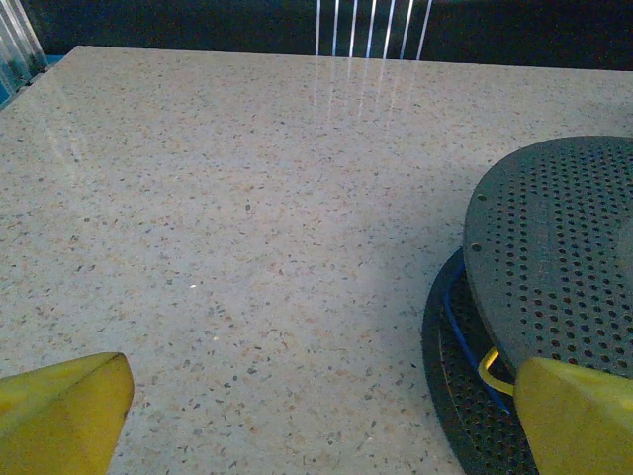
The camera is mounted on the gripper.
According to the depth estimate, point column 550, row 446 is 8.0 cm from the camera.
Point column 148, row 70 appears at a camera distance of 37.9 cm.
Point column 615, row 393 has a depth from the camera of 7.2 cm.
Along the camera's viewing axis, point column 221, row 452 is 15.2 cm out.
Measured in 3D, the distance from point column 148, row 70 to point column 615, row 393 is 42.6 cm.
